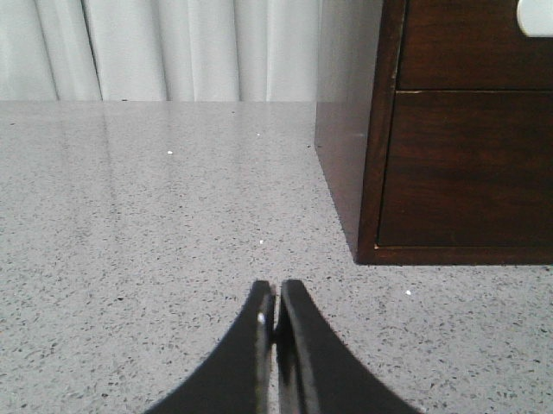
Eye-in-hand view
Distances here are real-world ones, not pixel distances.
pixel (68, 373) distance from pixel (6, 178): 11 in
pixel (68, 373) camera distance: 8 in
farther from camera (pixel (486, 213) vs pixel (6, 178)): pixel (6, 178)
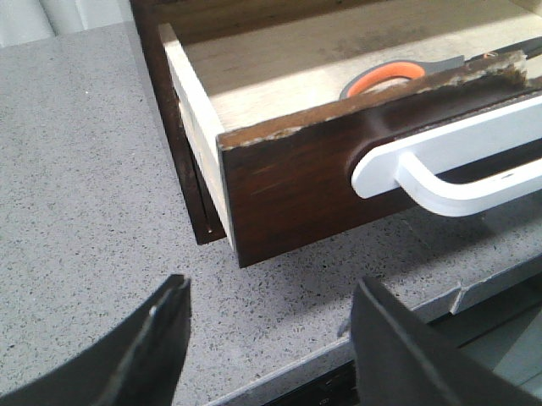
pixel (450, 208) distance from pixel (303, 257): 7 in
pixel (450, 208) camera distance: 7 in
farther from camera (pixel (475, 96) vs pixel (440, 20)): pixel (440, 20)
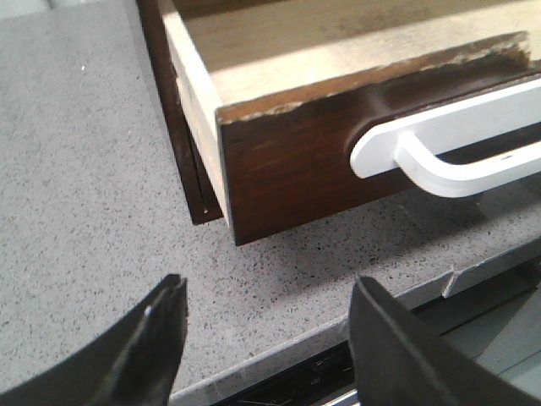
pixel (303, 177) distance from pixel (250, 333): 6 in
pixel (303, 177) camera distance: 7 in
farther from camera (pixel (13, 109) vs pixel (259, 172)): pixel (13, 109)
